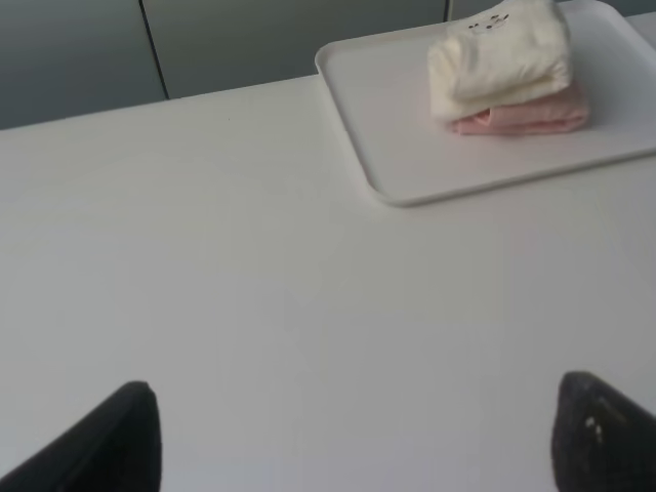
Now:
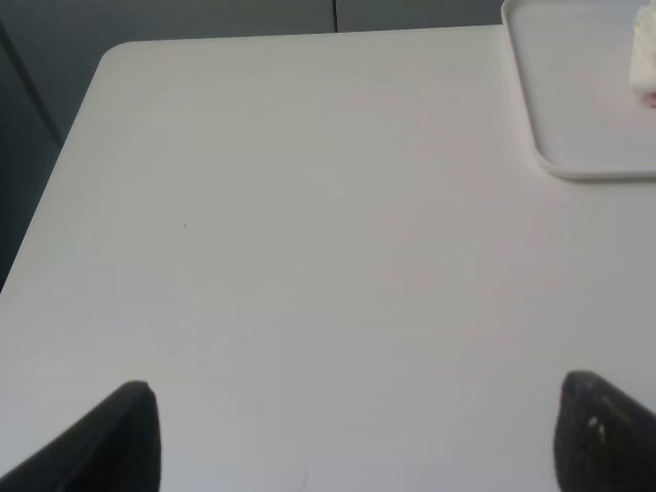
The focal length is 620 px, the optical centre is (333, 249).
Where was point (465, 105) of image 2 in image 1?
[303, 153]
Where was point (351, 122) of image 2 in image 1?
[204, 186]
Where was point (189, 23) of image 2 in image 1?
[18, 107]
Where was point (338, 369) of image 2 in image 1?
[241, 420]
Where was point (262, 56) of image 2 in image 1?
[104, 134]
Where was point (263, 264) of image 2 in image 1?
[151, 339]
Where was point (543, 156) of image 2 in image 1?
[376, 190]
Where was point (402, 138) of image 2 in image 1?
[254, 194]
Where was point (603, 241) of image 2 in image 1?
[436, 256]
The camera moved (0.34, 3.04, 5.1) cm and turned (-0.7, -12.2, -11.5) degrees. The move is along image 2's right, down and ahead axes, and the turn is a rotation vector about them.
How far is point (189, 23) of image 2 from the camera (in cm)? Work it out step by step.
Match in image 1: (18, 107)
Lens distortion: small
Corrected for the turn = (18, 107) rotated by (0.7, 12.2, 11.5) degrees = (200, 67)
Parallax in y = 67 − 23 = 44 px
Pixels from centre = 67 − 249 = -182 px
Depth = (focal length × move down − pixels from centre × move ahead) ÷ parallax = (620 × 3.04 − (-182) × 5.1) ÷ 44 = (1884.8 − (-928.2)) ÷ 44 = 2813 ÷ 44 = 63.9 cm
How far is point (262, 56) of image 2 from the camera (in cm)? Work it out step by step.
Match in image 1: (104, 134)
Lens distortion: small
Corrected for the turn = (104, 134) rotated by (0.7, 12.2, 11.5) degrees = (270, 103)
Parallax in y = 103 − 56 = 47 px
Pixels from centre = 103 − 249 = -146 px
Depth = (focal length × move down − pixels from centre × move ahead) ÷ parallax = (620 × 3.04 − (-146) × 5.1) ÷ 47 = (1884.8 − (-744.6)) ÷ 47 = 2629.4 ÷ 47 = 55.9 cm
